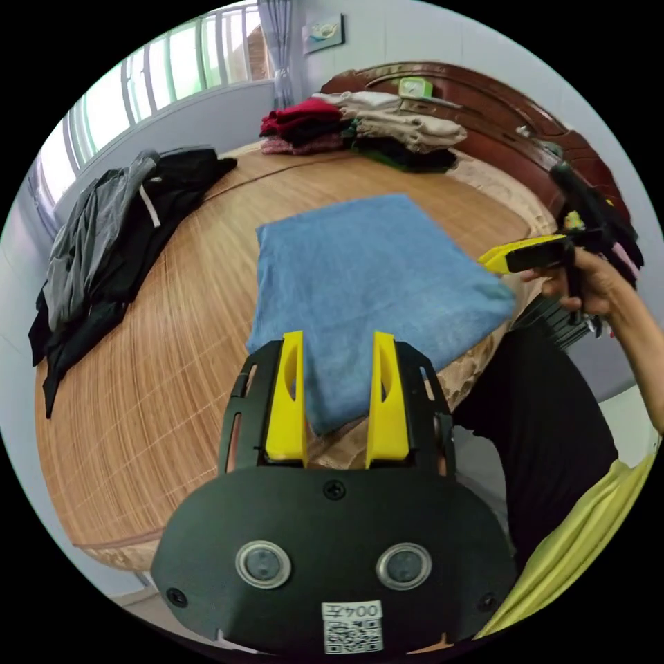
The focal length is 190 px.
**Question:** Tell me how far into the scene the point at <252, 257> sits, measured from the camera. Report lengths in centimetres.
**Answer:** 36.1 cm.

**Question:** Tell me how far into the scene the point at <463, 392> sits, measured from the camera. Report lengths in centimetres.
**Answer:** 26.7 cm.

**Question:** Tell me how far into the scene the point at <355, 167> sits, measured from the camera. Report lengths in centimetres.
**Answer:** 60.7 cm.

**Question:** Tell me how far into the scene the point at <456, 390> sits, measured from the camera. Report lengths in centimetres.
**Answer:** 25.3 cm.

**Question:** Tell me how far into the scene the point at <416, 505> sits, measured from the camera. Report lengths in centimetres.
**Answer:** 4.0 cm.

